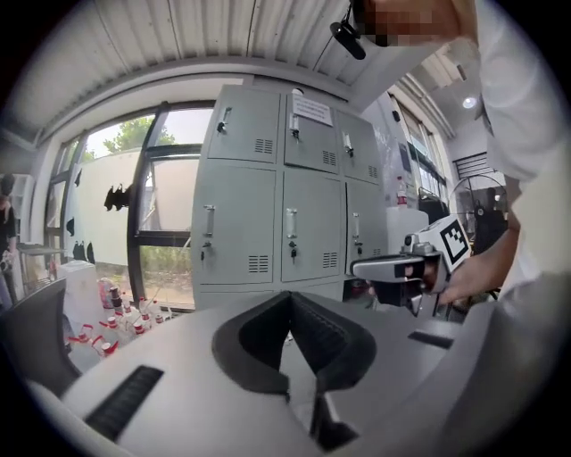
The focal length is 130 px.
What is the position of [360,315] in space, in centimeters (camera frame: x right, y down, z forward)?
(4.3, 5.1, 6.5)

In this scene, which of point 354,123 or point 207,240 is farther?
point 354,123

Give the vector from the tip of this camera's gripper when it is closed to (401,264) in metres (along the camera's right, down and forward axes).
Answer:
(0.153, -0.001, 0.044)

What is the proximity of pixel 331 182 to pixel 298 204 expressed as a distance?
190 mm

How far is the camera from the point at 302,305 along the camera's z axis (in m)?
0.09

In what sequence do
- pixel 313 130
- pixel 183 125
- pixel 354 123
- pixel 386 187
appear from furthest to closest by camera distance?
pixel 183 125
pixel 386 187
pixel 354 123
pixel 313 130

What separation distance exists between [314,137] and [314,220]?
1.252 feet

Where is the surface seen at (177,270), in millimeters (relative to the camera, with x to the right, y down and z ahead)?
(-870, 340, 864)

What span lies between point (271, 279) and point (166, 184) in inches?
51.18

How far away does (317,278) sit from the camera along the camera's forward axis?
0.52 meters

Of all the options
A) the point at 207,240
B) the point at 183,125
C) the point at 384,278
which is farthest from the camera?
the point at 183,125

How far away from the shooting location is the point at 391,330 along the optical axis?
0.04 m

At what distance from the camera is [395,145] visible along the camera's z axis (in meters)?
0.86

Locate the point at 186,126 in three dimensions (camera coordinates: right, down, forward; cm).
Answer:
(-104.1, -104.8, 99.1)

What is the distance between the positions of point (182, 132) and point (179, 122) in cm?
16.6

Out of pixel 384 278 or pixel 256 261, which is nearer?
pixel 384 278

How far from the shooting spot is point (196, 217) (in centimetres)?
40.4

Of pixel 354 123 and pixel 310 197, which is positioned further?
pixel 354 123

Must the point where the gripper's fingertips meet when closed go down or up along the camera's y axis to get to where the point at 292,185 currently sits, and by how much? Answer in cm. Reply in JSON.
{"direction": "up", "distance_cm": 21.8}

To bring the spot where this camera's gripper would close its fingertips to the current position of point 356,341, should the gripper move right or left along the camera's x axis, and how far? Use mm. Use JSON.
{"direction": "right", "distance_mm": 21}

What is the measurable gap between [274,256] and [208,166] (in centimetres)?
40.6

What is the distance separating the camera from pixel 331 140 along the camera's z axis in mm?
563

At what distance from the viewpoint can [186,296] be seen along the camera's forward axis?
85.4 cm

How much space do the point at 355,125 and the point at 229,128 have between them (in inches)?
26.82

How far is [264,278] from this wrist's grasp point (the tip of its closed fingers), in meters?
0.39

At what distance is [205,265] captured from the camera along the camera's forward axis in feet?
1.34

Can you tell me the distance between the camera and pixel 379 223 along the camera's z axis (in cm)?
63.3
